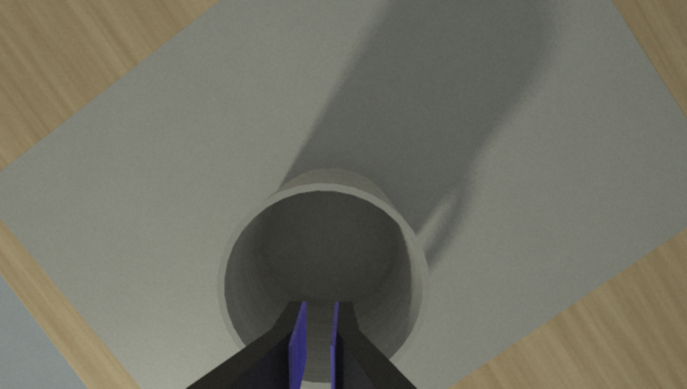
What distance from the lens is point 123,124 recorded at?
0.285 m

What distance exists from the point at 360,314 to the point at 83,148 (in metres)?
0.201

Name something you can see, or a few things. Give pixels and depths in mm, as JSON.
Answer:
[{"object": "mug", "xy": [325, 267], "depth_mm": 292}]

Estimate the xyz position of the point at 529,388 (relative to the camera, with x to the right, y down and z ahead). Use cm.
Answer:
(12.5, 13.1, 30.7)

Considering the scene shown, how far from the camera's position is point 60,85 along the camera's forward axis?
28.3cm

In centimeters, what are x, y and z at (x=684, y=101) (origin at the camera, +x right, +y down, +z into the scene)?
(21.3, -5.8, 28.4)

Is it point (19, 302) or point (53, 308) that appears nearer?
point (53, 308)

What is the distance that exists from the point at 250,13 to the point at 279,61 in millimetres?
33

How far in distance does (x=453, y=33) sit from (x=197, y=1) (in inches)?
6.20

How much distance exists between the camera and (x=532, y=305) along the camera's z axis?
0.982 ft

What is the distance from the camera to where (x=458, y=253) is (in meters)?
0.295

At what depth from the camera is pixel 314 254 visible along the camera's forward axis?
0.954ft

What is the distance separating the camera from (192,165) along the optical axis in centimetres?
28.8

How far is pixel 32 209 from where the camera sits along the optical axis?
29.2 cm

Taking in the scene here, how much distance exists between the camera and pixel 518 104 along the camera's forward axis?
0.931ft

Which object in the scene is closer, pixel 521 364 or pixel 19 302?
pixel 521 364

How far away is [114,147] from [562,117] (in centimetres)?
28.2

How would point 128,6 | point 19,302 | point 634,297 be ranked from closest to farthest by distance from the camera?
point 128,6
point 634,297
point 19,302
